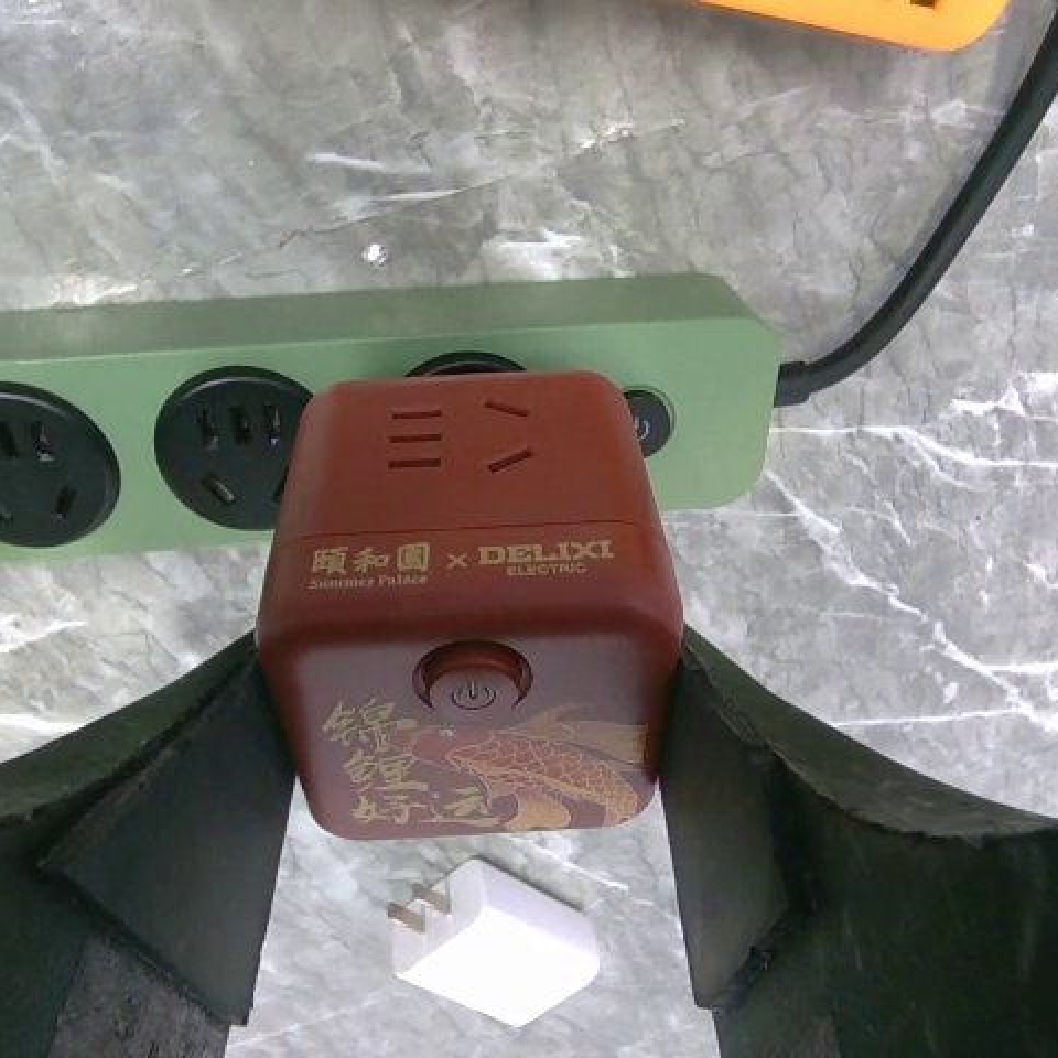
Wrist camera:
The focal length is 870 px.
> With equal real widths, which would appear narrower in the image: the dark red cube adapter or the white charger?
The white charger
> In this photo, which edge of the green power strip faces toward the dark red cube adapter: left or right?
Right
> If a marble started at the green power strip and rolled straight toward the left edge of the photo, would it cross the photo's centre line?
No
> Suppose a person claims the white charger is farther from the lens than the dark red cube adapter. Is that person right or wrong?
Right
